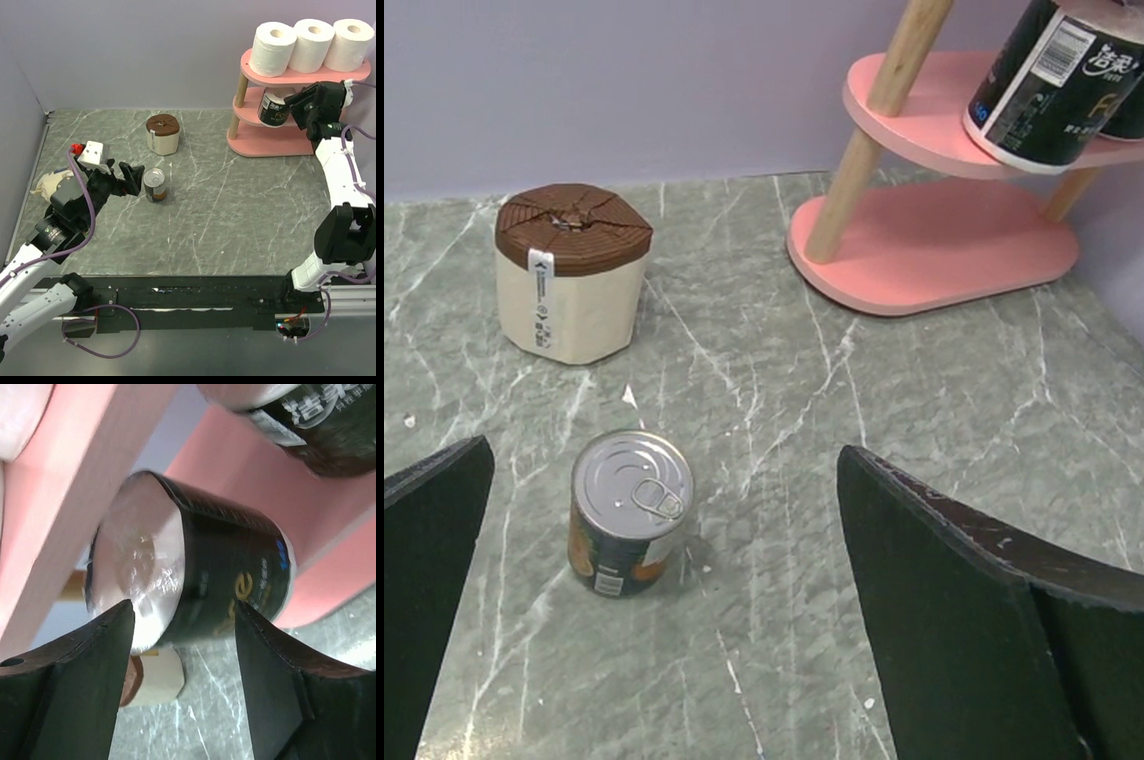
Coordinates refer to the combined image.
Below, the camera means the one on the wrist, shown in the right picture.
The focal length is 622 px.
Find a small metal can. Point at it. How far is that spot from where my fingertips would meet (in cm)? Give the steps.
Where the fingertips would meet: pixel (660, 457), depth ≈ 14.9 cm
Small metal can: pixel (633, 515), depth ≈ 35.9 cm
Ahead = object depth - fingertip depth = 35.9 - 14.9 = 21.0 cm
Right of the fingertips ≈ -2.4 cm
Down from the fingertips ≈ 5.8 cm
Straight-line distance = √(ahead² + right² + down²) = √(21.0² + (-2.4)² + 5.8²) = 21.9 cm
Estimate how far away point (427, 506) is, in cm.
11.5
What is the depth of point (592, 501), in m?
0.359
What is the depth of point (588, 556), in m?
0.389
